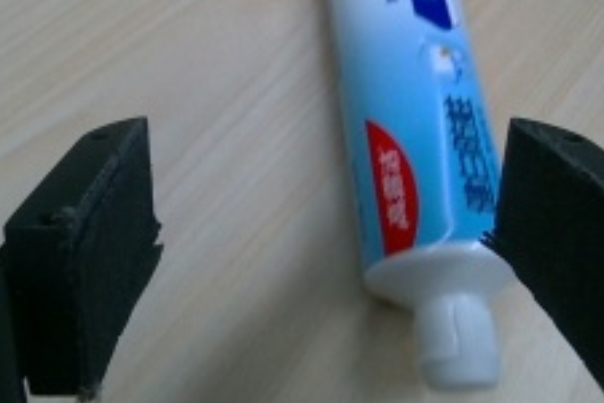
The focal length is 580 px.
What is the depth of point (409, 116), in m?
0.144
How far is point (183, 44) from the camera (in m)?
0.191
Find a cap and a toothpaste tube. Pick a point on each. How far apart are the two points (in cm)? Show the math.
Cap: pixel (460, 361), depth ≈ 12.2 cm
Toothpaste tube: pixel (417, 127), depth ≈ 14.2 cm
Difference in the image plane ≈ 4.9 cm
Depth difference = 14.2 − 12.2 = 2.0 cm
Distance = √(difference in the image plane² + depth difference²) = √(4.9² + 2.0²) = 5.3 cm
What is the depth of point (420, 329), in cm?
13.0
